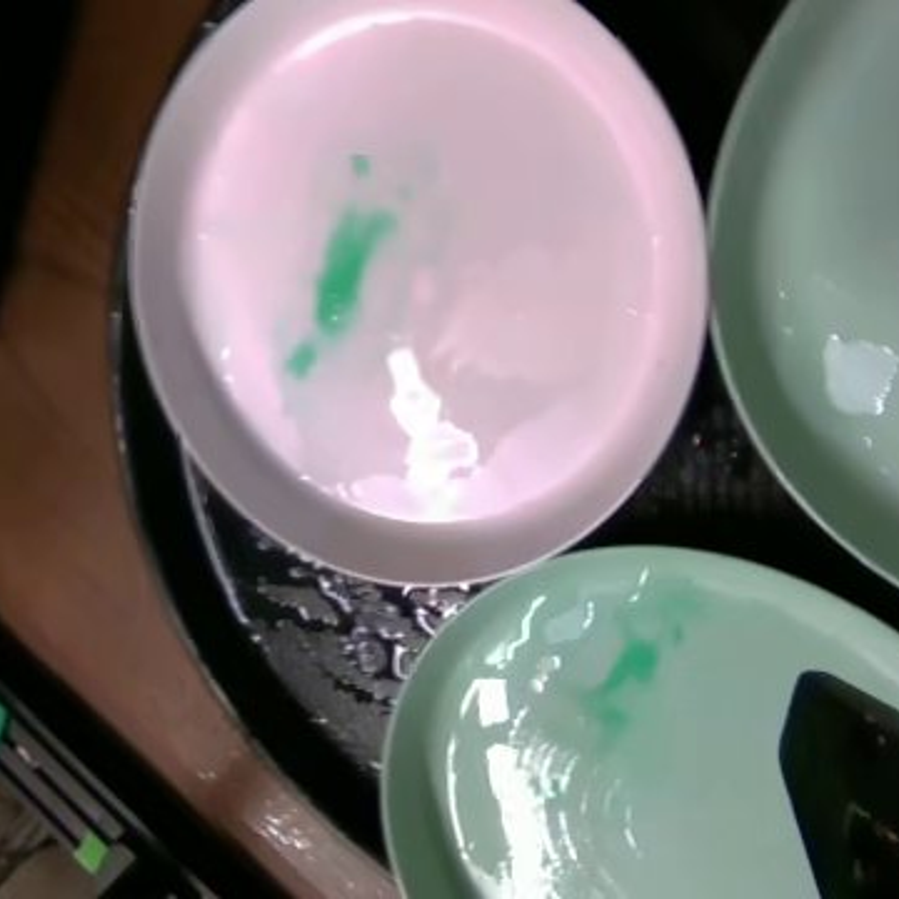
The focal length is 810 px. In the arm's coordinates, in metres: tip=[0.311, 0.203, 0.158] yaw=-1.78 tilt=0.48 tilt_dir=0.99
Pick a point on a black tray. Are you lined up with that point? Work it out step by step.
Black tray: pixel (308, 635)
Where the gripper would land: (610, 446)
Error right in the picture ≈ -0.111 m
Error up in the picture ≈ -0.093 m
Picture right, in the arm's axes = (cos(yaw), sin(yaw)) = (cos(-1.78), sin(-1.78)) = (-0.208, -0.978)
Picture up, in the arm's axes = (-sin(yaw), cos(yaw)) = (0.978, -0.208)
Move = error right · picture right + error up · picture up = -0.111 · (-0.208, -0.978) + (-0.093) · (0.978, -0.208) = (-0.068, 0.128) m
Goal = tip + move = (0.311, 0.203) + (-0.068, 0.128) = (0.243, 0.331) m
Length of the move = √((-0.068)² + 0.128²) = 0.145 m
Lined up (within 0.02 m)? 0.145 ≥ 0.02, so no
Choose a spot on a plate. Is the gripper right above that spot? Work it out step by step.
Plate: pixel (418, 253)
Where the gripper would land: (610, 446)
Error right in the picture ≈ -0.064 m
Error up in the picture ≈ 0.052 m
Picture right, in the arm's axes = (cos(yaw), sin(yaw)) = (cos(-1.78), sin(-1.78)) = (-0.208, -0.978)
Picture up, in the arm's axes = (-sin(yaw), cos(yaw)) = (0.978, -0.208)
Move = error right · picture right + error up · picture up = -0.064 · (-0.208, -0.978) + 0.052 · (0.978, -0.208) = (0.064, 0.052) m
Goal = tip + move = (0.311, 0.203) + (0.064, 0.052) = (0.375, 0.255) m
Length of the move = √(0.064² + 0.052²) = 0.082 m
Lined up (within 0.02 m)? 0.082 ≥ 0.02, so no
